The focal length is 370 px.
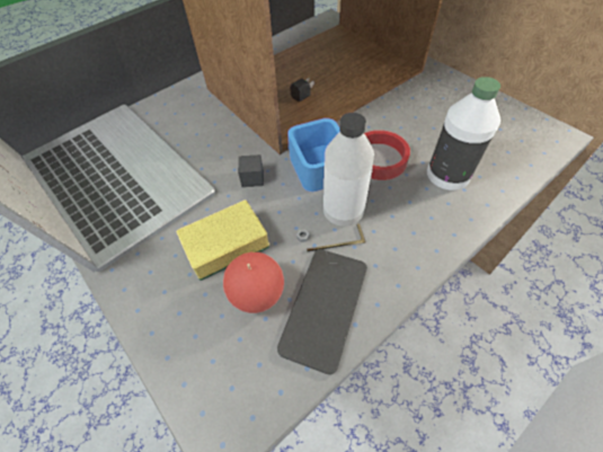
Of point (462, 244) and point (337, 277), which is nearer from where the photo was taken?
point (337, 277)

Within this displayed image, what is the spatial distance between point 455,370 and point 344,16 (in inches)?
36.71

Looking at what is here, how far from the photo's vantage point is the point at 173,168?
0.611 m

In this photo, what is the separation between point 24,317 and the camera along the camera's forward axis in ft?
3.673

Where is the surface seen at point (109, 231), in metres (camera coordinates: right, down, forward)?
(-0.284, 0.008, 0.541)

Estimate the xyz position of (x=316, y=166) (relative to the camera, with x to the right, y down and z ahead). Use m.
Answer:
(0.021, -0.088, 0.547)

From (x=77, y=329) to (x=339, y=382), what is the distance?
3.226ft

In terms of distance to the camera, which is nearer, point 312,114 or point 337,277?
point 337,277

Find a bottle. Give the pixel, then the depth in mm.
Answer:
(347, 171), 455 mm

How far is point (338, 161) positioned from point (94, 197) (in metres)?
0.396

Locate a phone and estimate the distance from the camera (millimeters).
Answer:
(322, 311), 467 millimeters

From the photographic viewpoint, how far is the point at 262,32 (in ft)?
1.549

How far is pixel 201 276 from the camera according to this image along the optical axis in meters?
0.495

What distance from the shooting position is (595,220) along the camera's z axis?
1265 millimetres

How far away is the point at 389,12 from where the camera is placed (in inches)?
29.17

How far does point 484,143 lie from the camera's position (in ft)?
1.666

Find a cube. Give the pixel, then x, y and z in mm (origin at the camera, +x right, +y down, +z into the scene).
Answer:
(250, 170), at (-79, -86, 571)

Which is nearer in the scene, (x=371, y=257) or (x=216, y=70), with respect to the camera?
(x=371, y=257)

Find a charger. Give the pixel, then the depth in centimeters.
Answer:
(300, 89), 68.3 centimeters

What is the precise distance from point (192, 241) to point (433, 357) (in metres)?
0.808

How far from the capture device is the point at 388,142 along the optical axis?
2.093 ft
